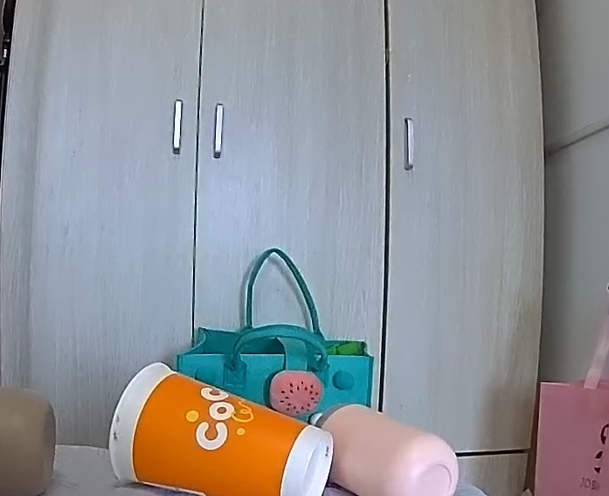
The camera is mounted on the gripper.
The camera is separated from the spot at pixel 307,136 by 119 centimetres.
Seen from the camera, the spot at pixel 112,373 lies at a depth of 109 centimetres.
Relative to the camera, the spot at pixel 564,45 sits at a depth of 126 centimetres.
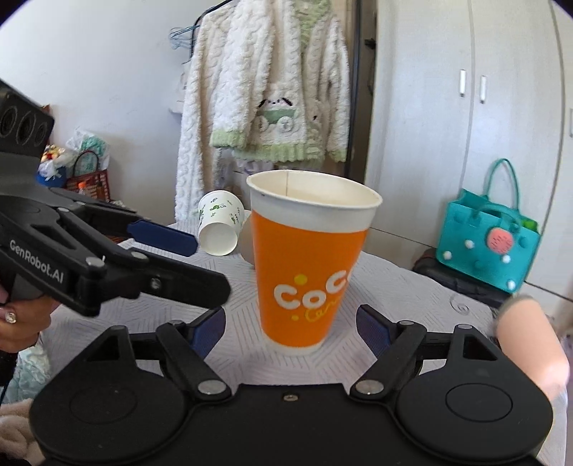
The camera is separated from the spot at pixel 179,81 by 114 centimetres.
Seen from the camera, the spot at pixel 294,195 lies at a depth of 21 centimetres.
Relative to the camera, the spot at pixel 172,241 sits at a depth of 19 centimetres.
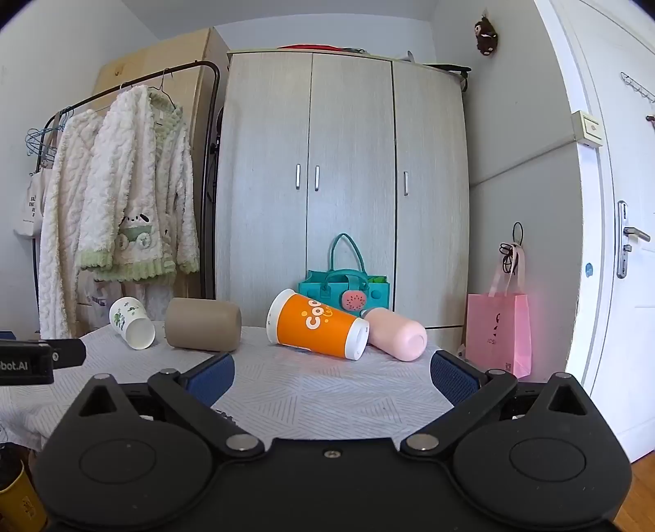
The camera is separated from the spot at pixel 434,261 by 121 centimetres.
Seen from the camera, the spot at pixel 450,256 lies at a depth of 122 centimetres.
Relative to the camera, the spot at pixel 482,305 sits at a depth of 99 centimetres.
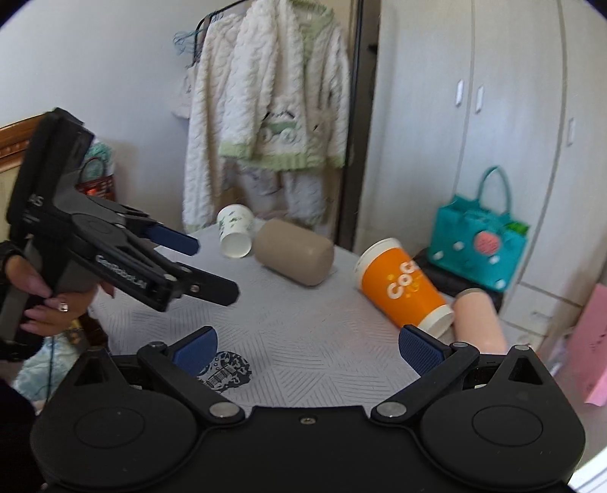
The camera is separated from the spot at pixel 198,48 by 107 centimetres.
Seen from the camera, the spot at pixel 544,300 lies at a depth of 80 centimetres.
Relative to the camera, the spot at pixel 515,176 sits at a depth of 73 centimetres.
